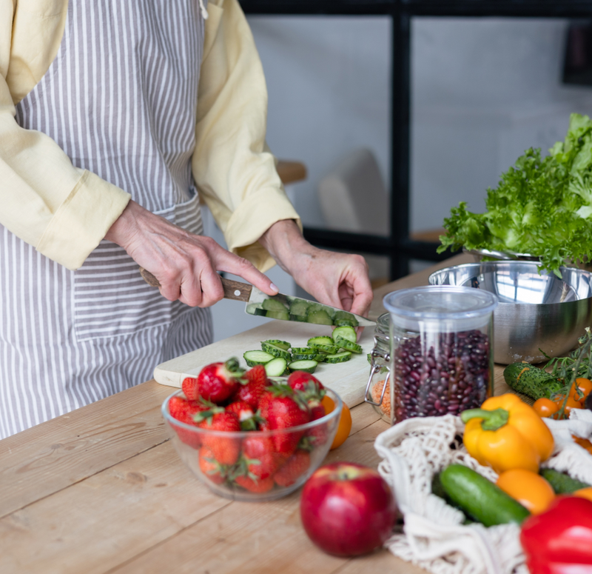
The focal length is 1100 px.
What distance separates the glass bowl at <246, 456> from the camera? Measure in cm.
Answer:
96.2 centimetres
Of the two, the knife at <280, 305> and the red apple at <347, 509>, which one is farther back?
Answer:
The knife
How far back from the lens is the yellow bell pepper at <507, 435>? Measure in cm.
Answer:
98.2 centimetres
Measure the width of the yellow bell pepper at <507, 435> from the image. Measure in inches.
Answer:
3.5 inches
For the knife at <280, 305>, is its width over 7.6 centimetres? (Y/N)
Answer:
N
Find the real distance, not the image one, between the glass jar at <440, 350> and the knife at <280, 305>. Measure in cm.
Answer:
40.9 centimetres
